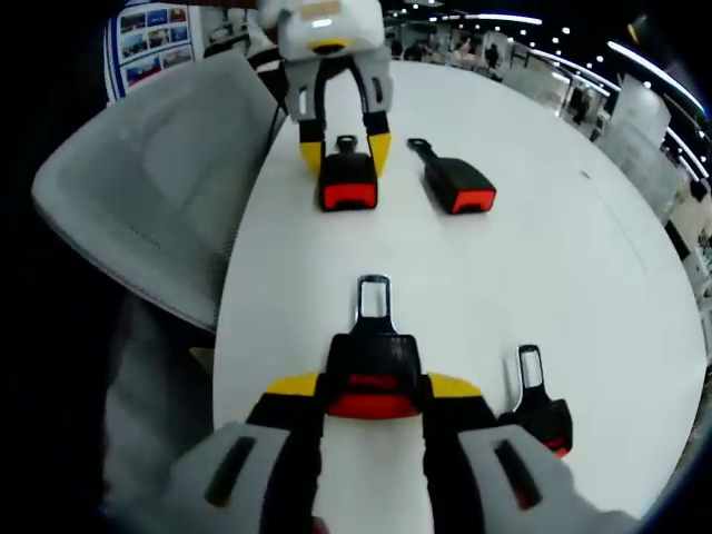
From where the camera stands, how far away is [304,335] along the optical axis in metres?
0.14

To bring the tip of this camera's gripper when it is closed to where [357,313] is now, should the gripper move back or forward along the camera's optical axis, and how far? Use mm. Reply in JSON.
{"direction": "forward", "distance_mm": 20}

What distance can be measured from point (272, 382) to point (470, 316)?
0.14m

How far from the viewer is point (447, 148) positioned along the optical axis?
27.9 centimetres

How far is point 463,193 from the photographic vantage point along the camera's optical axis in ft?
0.59

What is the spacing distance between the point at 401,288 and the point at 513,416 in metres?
0.11

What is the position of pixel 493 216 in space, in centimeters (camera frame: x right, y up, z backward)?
(12.8, 5.5, -20.2)

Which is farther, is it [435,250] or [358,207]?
[358,207]

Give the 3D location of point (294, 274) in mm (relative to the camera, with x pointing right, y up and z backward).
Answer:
(-51, -2, -168)

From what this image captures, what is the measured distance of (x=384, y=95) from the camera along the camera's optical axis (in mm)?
164

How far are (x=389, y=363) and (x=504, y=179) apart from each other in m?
0.27

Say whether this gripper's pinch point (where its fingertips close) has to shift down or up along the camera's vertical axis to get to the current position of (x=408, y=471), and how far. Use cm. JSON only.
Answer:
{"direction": "down", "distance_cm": 5.0}

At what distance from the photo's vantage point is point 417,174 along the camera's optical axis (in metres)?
0.24

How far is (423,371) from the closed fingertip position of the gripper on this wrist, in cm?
3.2

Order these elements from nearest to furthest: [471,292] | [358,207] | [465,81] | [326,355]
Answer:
[326,355] → [471,292] → [358,207] → [465,81]

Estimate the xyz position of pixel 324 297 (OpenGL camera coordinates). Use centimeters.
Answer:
(-2.6, -1.7, -15.7)

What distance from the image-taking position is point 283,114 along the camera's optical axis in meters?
0.38

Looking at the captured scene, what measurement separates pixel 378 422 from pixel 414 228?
5.84 inches

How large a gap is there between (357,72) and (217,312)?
234 mm

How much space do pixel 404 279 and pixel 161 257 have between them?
0.18 meters

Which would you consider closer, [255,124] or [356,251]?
[356,251]

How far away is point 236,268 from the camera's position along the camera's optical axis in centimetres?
17.0

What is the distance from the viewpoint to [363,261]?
17.3cm

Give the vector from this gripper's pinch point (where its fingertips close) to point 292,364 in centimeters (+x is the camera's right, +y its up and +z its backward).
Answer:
(-4.8, 0.5, -0.6)

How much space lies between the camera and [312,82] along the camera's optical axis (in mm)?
152

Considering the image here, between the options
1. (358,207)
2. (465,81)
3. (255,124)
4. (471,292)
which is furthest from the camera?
(465,81)
